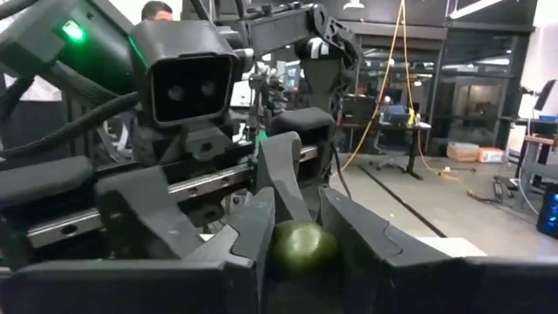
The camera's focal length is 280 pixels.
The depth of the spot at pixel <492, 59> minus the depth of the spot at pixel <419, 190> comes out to ninety-four centimetres.
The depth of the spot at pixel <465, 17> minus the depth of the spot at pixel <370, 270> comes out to four hundred sixteen centimetres.
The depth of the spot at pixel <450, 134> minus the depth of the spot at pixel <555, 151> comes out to one hundred seventy-one centimetres.
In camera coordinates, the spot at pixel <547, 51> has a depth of four hundred fifteen centimetres.
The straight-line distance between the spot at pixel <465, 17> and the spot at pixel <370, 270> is five hundred forty-five centimetres.
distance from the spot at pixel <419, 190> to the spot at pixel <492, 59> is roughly two hundred seventy centimetres
